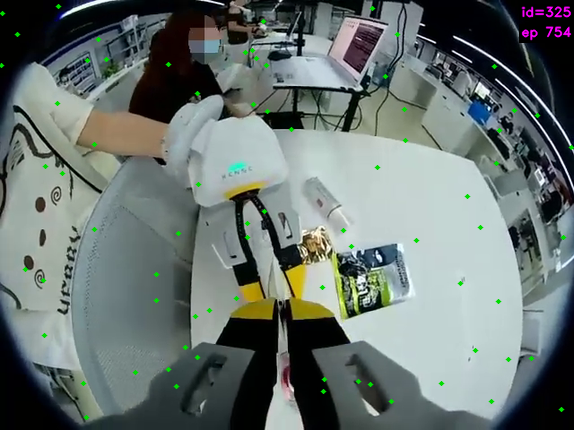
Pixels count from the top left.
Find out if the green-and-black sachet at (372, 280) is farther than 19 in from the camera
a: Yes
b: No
b: No
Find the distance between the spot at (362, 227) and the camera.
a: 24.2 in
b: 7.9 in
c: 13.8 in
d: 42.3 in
c: 13.8 in
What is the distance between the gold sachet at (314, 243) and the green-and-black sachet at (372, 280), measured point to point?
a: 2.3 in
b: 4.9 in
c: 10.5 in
b: 4.9 in
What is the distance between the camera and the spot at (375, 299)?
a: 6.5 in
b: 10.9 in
b: 10.9 in
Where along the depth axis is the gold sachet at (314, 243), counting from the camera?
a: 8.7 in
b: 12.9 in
b: 12.9 in
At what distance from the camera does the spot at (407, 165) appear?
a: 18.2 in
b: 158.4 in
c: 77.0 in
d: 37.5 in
a: 18.2 in
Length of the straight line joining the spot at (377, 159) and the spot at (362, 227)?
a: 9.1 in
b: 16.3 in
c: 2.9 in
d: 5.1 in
a: 9.1 in
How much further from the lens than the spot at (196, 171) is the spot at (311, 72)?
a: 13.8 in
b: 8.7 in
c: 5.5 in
a: 13.8 in
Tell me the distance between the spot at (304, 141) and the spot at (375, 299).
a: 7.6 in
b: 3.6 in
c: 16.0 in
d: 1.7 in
c: 16.0 in
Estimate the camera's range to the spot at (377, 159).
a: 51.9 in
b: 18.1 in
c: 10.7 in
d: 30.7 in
b: 18.1 in
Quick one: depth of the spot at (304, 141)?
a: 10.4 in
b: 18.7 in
b: 18.7 in
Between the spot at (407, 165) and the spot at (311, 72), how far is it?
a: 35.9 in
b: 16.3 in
b: 16.3 in
